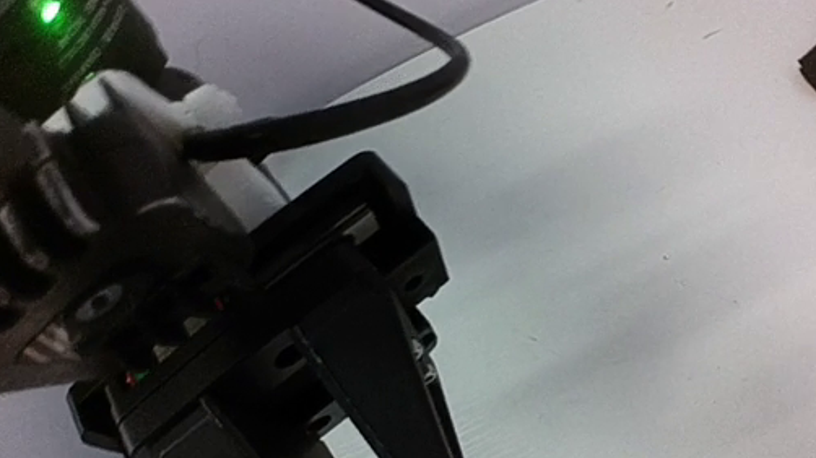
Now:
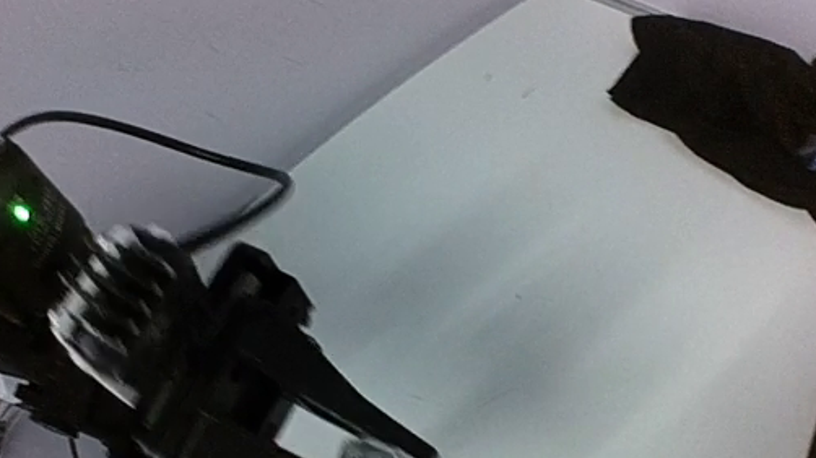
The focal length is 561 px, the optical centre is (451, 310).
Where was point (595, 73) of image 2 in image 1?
[783, 35]
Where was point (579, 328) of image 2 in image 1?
[721, 313]
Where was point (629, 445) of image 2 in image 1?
[742, 456]
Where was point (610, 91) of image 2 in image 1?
[800, 61]
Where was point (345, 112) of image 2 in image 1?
[501, 1]
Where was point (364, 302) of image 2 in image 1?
[492, 217]
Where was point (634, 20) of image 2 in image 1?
out of view
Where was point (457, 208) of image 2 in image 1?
[614, 140]
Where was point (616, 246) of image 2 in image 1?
[778, 233]
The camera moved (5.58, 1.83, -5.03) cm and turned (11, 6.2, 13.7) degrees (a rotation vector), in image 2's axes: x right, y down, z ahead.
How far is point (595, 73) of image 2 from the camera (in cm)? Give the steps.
In image 1: (783, 35)
Lens distortion: too large to triangulate
Depth ≈ 57.6 cm
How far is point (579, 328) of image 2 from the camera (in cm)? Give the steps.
In image 1: (721, 313)
Lens distortion: too large to triangulate
Depth ≈ 43.9 cm
